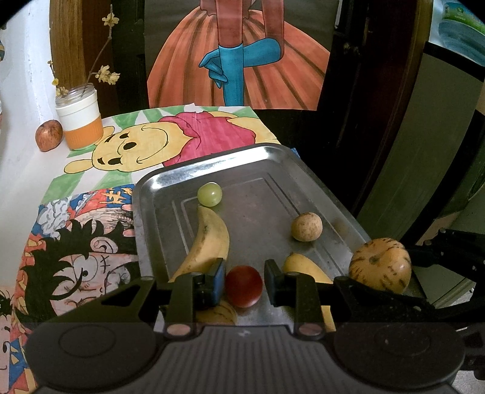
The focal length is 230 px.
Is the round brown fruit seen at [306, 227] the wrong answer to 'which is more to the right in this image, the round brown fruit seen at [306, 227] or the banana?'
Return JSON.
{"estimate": "no"}
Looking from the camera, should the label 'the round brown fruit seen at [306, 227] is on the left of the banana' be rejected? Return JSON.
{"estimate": "yes"}
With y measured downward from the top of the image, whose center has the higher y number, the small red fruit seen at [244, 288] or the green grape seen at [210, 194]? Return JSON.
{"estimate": "the small red fruit"}
